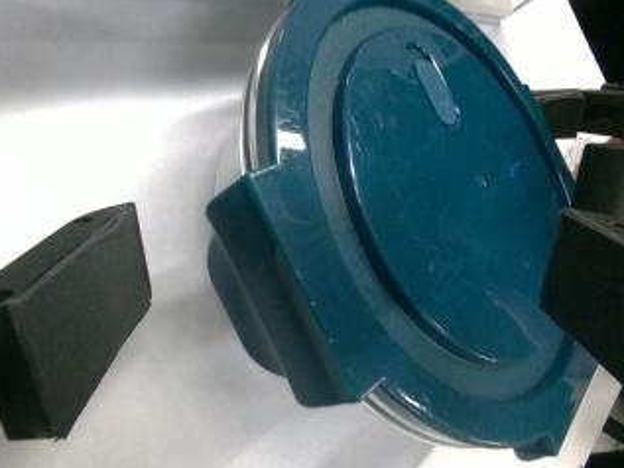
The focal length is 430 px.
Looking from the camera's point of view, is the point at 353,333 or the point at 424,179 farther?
the point at 424,179

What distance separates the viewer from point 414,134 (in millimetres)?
115

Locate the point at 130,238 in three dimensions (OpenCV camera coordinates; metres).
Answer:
(-0.036, 0.001, 0.085)

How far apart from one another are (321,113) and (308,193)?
0.023 m

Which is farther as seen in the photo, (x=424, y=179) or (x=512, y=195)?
(x=512, y=195)

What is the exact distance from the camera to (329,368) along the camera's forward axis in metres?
0.083

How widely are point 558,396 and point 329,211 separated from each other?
0.296 feet

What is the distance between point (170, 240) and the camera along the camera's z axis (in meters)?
0.139

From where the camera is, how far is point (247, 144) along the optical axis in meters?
0.092

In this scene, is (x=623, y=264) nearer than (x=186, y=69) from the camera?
Yes

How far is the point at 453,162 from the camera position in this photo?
0.402 feet

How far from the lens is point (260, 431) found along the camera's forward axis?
0.137 meters

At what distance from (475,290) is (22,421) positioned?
0.099 metres

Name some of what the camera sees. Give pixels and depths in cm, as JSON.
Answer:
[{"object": "lid", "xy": [432, 195], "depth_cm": 11.2}]

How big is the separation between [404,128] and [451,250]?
3.5 cm

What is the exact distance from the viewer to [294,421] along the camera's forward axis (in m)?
0.146

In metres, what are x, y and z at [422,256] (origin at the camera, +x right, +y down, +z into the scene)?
(0.027, 0.005, 0.103)

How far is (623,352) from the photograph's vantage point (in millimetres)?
75
